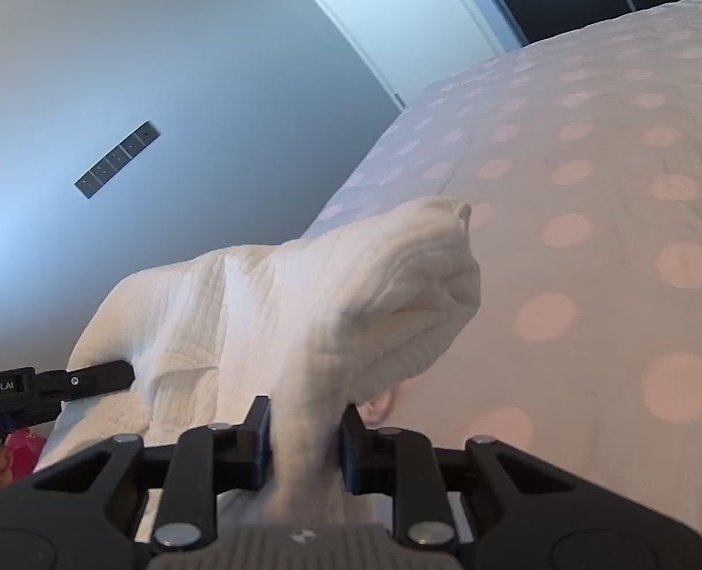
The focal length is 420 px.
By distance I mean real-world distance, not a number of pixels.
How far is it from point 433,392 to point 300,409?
39.4 centimetres

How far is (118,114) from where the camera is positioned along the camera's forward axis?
5.213 ft

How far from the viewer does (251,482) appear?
92 millimetres

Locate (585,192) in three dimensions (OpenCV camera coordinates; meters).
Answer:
(0.348, -0.140, 0.562)

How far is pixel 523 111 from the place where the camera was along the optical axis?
0.881 metres

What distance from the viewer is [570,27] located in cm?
178.1

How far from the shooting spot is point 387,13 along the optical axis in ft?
7.255

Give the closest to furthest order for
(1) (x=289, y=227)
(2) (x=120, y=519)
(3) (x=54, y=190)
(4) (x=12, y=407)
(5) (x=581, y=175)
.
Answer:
1. (2) (x=120, y=519)
2. (4) (x=12, y=407)
3. (5) (x=581, y=175)
4. (3) (x=54, y=190)
5. (1) (x=289, y=227)

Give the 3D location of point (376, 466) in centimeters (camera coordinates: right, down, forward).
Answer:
(0.7, 4.1, 9.3)

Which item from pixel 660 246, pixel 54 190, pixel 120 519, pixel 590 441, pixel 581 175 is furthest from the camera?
pixel 54 190

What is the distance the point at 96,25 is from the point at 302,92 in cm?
115.7

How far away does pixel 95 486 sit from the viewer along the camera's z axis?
5.8 centimetres

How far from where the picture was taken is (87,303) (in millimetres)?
1499

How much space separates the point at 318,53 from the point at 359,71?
316mm

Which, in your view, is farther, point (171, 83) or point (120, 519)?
point (171, 83)

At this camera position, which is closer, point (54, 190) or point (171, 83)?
point (54, 190)

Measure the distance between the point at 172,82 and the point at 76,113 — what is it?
1.572ft

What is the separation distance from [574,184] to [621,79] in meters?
0.400

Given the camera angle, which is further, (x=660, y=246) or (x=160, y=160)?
(x=160, y=160)

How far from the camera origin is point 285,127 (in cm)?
212.2

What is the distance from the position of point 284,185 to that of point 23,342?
1.415 metres

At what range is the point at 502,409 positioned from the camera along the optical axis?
0.403 meters

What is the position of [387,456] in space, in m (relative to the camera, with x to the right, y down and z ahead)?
(0.009, 0.040, 0.095)
